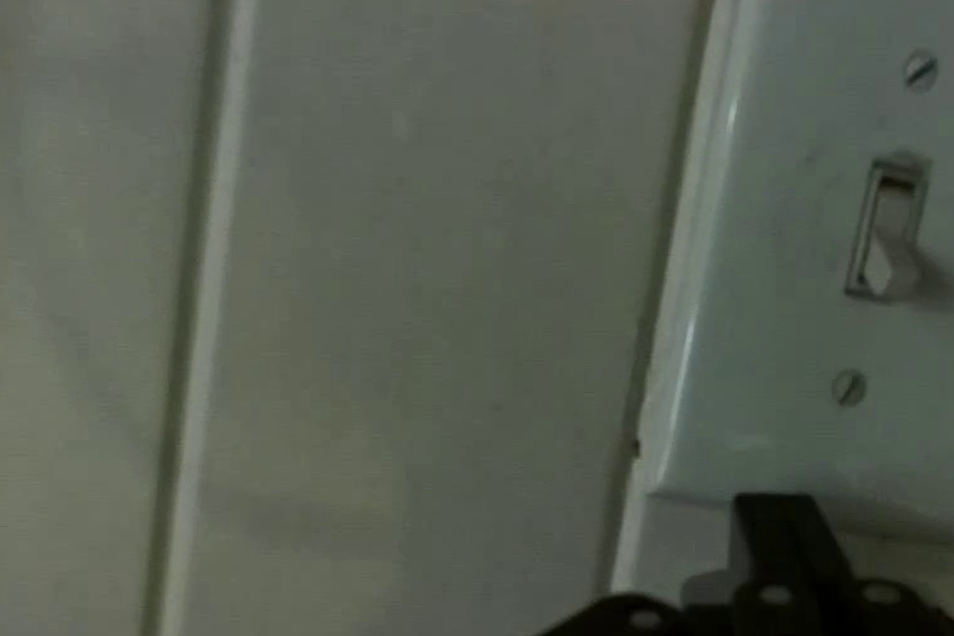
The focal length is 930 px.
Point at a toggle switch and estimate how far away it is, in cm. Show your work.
Location: (882, 277)
Endpoints: (879, 298), (909, 165)
Size in the image = √((909 - 879)² + (298 - 165)²) = 136 px
Real size ≈ 2.5 cm
Distance = focal length · real size / size in the image = 930 · 2.5 / 136 = 17.1 cm
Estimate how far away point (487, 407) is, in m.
0.174
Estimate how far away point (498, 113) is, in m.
0.165
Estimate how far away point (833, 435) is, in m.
0.180
